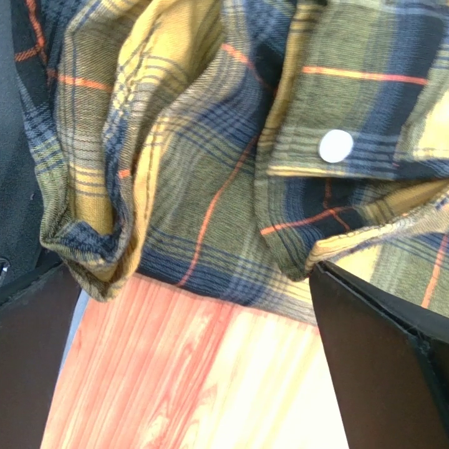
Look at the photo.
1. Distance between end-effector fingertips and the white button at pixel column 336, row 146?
0.071 metres
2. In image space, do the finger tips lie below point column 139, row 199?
yes
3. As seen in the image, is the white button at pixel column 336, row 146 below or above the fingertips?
above
